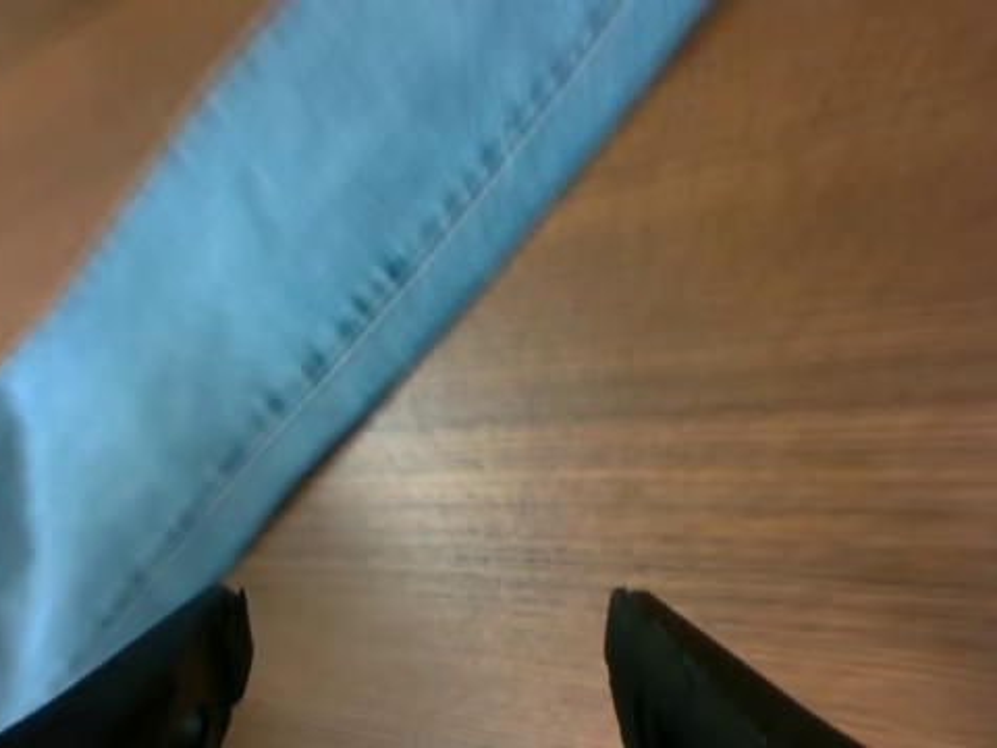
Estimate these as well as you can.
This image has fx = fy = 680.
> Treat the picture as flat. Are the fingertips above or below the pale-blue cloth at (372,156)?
In the picture, the fingertips are below the pale-blue cloth at (372,156).
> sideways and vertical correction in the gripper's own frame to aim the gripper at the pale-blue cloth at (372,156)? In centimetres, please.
It's 2.0 centimetres left and 4.2 centimetres up.
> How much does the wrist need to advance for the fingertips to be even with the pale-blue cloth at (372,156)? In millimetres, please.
The pale-blue cloth at (372,156): 174 millimetres.
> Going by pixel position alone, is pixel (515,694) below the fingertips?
Yes.
